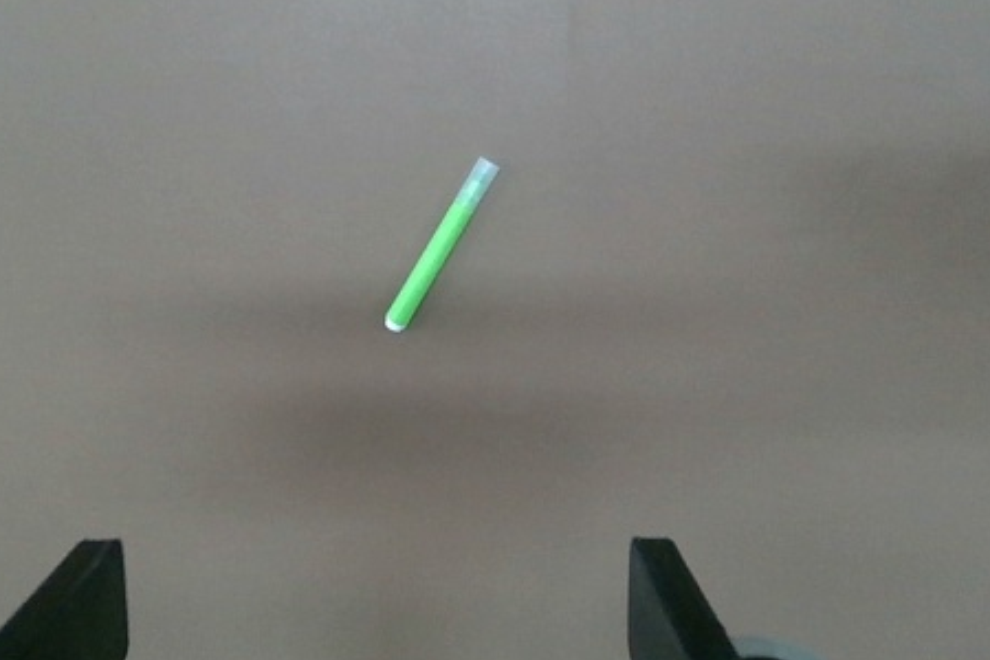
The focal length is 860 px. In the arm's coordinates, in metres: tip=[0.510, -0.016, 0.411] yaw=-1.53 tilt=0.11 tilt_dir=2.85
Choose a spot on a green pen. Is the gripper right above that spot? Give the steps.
Green pen: pixel (463, 207)
Going straight down, the gripper lands at: (440, 208)
Error right in the image ~ 0.015 m
Error up in the image ~ 0.001 m
Image right, in the arm's axes = (cos(yaw), sin(yaw)) = (cos(-1.53), sin(-1.53)) = (0.041, -0.999)
Image up, in the arm's axes = (-sin(yaw), cos(yaw)) = (0.999, 0.041)
Move = error right * image right + error up * image up = 0.015 * (0.041, -0.999) + 0.001 * (0.999, 0.041) = (0.002, -0.015) m
Target = tip + move = (0.510, -0.016) + (0.002, -0.015) = (0.512, -0.031) m
Distance to move = sqrt(0.002**2 + (-0.015)**2) = 0.015 m
Lined up (within 0.02 m)? 0.015 < 0.02, so yes
